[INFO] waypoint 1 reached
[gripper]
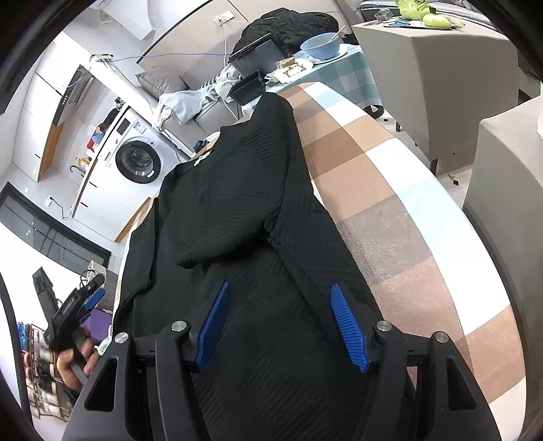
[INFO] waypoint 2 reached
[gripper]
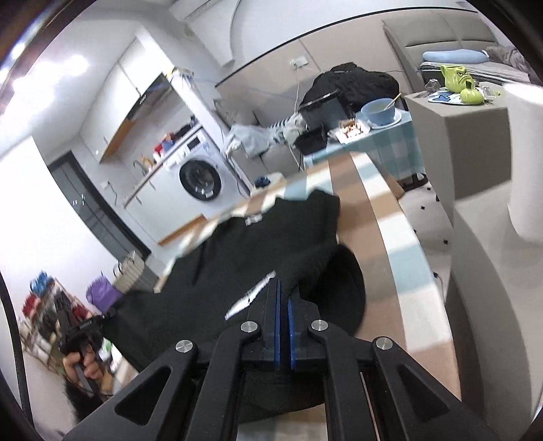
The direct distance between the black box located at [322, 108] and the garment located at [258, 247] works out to 1006 mm.
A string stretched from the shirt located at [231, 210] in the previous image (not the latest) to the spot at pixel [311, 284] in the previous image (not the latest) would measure 157 mm.
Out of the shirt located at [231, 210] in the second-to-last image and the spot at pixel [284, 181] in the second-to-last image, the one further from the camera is the shirt located at [231, 210] in the second-to-last image.
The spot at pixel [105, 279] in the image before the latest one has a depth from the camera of 1280 mm.
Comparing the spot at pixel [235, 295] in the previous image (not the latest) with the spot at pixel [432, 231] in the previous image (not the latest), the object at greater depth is the spot at pixel [235, 295] in the previous image (not the latest).
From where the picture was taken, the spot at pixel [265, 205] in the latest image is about 581 mm away.
